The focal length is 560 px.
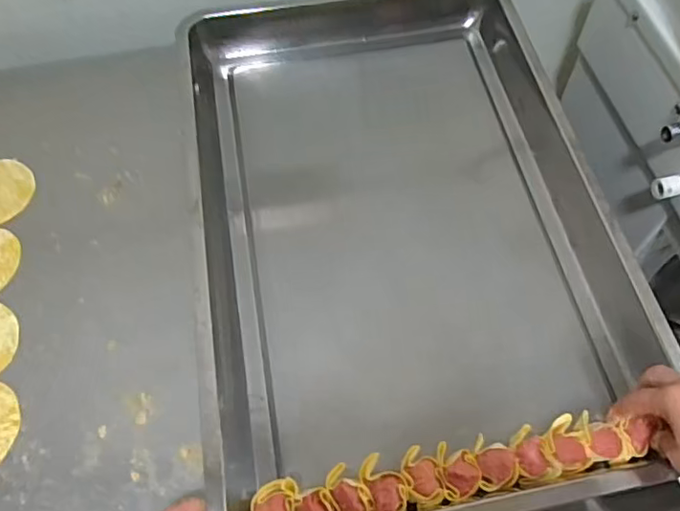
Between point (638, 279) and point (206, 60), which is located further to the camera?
point (206, 60)

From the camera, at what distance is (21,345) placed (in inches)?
20.41

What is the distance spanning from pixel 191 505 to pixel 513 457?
24.4cm

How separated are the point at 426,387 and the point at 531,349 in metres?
0.104

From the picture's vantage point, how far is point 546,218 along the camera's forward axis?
56.7cm

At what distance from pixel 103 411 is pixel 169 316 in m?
0.099

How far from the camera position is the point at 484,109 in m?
0.645

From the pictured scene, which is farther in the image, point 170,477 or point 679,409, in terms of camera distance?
point 170,477

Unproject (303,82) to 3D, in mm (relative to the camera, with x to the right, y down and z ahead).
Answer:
(-40, -197, 655)

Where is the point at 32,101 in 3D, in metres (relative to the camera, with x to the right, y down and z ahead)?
(-0.348, -0.173, 0.671)

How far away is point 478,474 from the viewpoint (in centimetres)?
41.8

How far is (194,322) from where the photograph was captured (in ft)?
1.586

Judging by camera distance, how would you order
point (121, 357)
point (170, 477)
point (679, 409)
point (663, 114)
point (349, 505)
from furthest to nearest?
point (663, 114) → point (121, 357) → point (170, 477) → point (349, 505) → point (679, 409)

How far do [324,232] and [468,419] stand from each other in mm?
232

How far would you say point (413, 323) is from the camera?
1.748 ft

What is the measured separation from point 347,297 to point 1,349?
31.0 centimetres

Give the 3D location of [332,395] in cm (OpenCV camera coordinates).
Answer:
(-0.6, 12.4, 49.5)

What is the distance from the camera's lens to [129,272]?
56.1cm

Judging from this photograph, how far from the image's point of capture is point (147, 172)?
0.610 meters

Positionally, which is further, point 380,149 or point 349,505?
point 380,149

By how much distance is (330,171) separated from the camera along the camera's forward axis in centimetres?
61.4

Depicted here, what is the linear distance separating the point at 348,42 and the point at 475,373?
0.423m

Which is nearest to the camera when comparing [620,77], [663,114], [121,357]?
[121,357]
